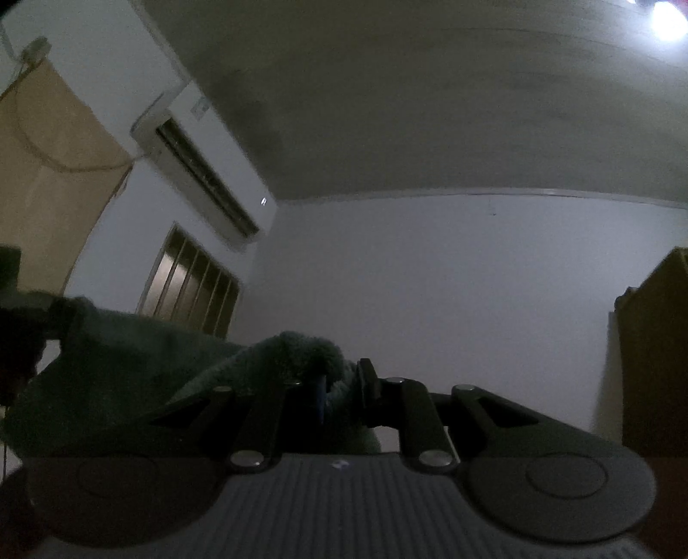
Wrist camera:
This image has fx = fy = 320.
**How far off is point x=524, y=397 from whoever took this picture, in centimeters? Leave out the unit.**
103.9

